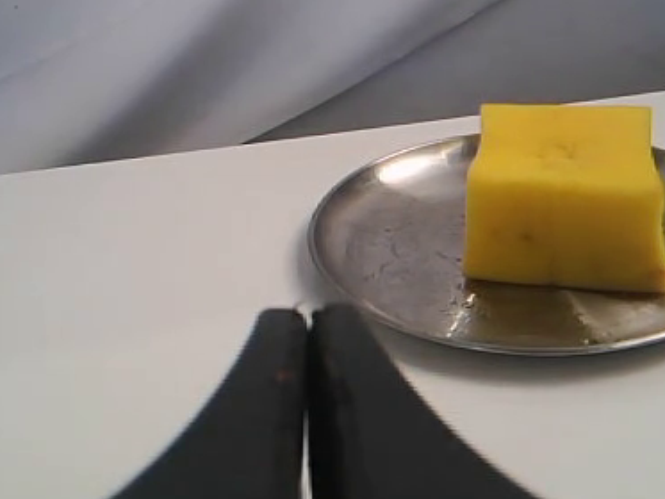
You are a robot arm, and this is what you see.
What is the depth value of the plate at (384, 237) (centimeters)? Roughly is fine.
44 centimeters
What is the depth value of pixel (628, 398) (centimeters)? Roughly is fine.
32 centimeters
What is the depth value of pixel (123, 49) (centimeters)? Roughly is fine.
68 centimeters
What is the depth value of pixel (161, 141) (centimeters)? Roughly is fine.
75 centimeters
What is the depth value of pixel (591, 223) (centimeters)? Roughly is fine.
36 centimeters
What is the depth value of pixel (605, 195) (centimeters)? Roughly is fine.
35 centimeters
